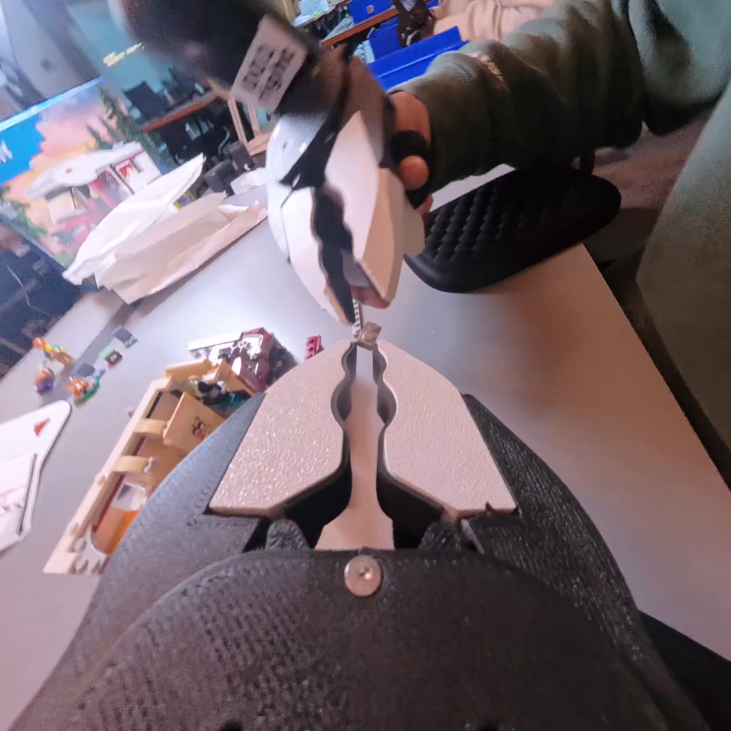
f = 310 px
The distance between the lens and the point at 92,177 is 510 millimeters.
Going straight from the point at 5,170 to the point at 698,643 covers 822 millimeters.
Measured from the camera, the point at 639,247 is 273 millimeters away.
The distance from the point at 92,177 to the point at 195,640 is 725 millimeters.
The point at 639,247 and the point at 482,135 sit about 172 millimeters from each other.
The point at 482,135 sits 242 millimeters from the camera.
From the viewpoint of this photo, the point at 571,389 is 190 millimeters away.
